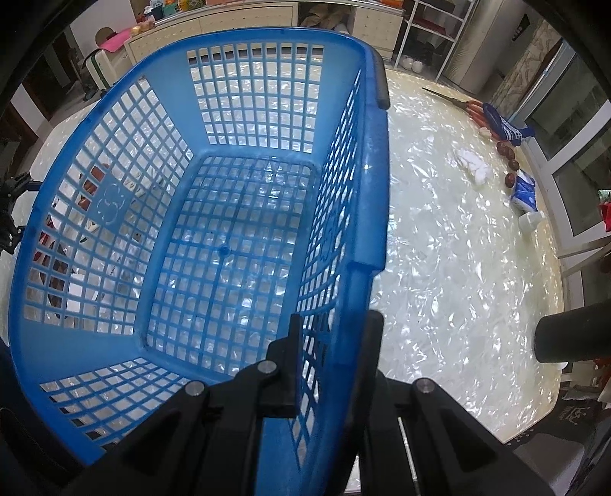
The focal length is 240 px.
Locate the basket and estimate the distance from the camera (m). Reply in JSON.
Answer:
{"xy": [367, 191], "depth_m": 0.062}

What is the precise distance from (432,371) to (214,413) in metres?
0.198

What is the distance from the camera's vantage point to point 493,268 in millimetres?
213

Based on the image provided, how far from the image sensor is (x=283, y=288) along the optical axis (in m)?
0.192

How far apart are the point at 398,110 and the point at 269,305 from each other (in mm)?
310

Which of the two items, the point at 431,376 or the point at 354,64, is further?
the point at 431,376

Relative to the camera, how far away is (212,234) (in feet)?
0.658

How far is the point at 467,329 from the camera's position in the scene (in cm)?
19.2

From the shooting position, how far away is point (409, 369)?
18.0 cm

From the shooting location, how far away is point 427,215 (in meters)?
0.222

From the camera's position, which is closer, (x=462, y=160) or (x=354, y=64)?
(x=354, y=64)

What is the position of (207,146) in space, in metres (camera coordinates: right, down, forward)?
(-0.104, -0.118, 0.208)

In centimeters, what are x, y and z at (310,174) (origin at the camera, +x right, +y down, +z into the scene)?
(0.2, -8.4, 21.9)

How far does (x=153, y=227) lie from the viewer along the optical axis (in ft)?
0.603

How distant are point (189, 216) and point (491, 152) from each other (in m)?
0.442

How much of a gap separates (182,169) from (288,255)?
144 mm

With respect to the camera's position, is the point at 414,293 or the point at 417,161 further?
the point at 417,161

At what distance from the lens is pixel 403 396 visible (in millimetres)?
63
